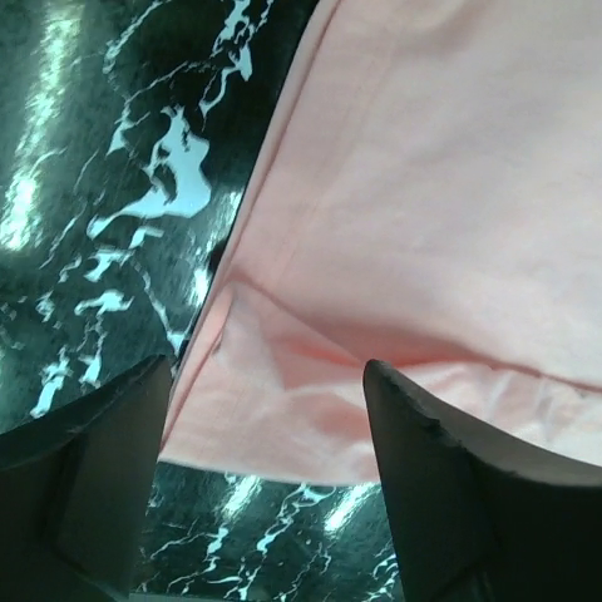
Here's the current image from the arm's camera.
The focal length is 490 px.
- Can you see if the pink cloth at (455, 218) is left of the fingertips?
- No
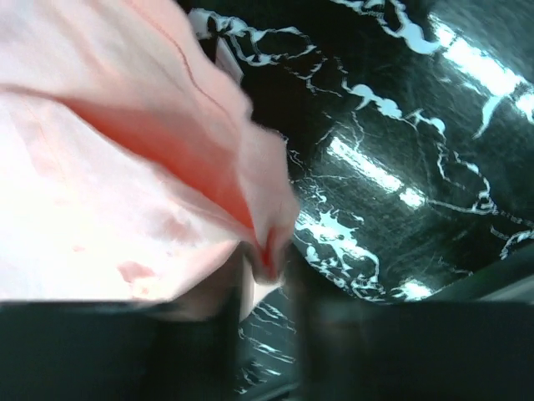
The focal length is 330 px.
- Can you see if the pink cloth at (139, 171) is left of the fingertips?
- Yes
